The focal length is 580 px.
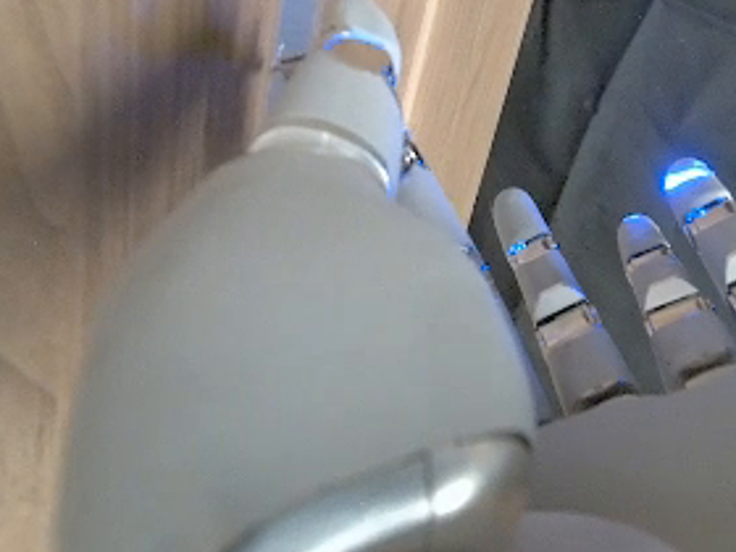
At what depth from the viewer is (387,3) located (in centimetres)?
23.4

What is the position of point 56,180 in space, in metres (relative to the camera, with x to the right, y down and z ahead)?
(-0.066, -0.020, 0.147)

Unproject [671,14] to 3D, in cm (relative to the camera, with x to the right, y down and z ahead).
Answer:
(24.1, -19.2, 41.9)

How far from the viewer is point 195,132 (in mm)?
176

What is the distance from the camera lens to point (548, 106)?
18.74 inches

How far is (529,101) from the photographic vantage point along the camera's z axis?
1.582 feet

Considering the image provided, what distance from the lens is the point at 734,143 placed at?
0.416 meters

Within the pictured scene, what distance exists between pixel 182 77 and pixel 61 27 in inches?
1.35

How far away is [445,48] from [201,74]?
0.168 meters

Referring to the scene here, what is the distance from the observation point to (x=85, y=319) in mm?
170

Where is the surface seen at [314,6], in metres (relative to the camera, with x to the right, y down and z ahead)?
(-0.016, -0.082, 0.198)

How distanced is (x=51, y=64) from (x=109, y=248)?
0.046 meters

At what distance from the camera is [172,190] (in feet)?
0.585

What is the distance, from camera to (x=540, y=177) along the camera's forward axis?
1.609 feet

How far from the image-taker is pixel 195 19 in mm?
160

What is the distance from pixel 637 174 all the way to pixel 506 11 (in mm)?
184
